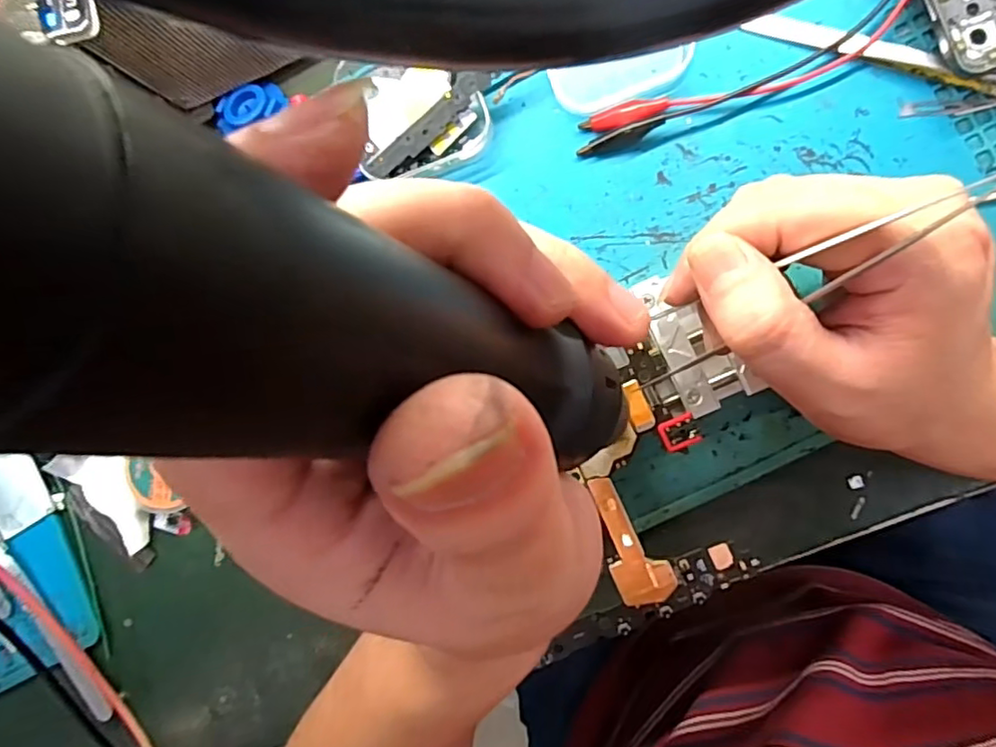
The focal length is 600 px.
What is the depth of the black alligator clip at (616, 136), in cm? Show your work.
Endpoints: (577, 150), (662, 125)
Real size: about 3.9 cm
Size in pixels = sqrt((662 - 577)^2 + (150 - 125)^2) = 89 px
Depth = focal length * real size / size in pixels = 600 * 3.9 / 89 = 26.3 cm
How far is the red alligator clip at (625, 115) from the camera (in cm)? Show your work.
Endpoints: (580, 127), (672, 103)
Real size: about 4.2 cm
Size in pixels = sqrt((672 - 580)^2 + (127 - 103)^2) = 95 px
Depth = focal length * real size / size in pixels = 600 * 4.2 / 95 = 26.5 cm
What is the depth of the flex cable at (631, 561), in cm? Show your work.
Endpoints: (596, 477), (657, 605)
Real size: about 5.5 cm
Size in pixels = sqrt((657 - 596)^2 + (605 - 477)^2) = 142 px
Depth = focal length * real size / size in pixels = 600 * 5.5 / 142 = 23.2 cm
